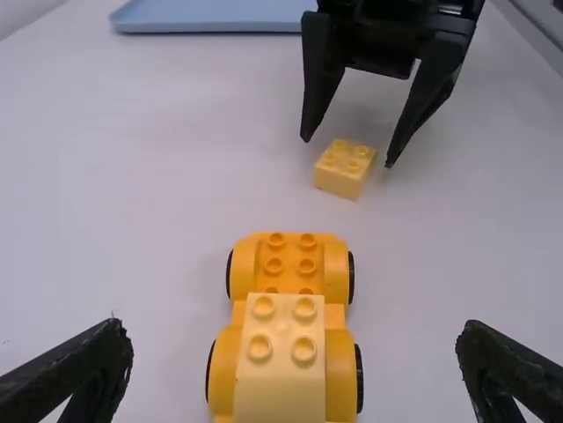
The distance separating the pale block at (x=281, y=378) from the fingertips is 34 millimeters.
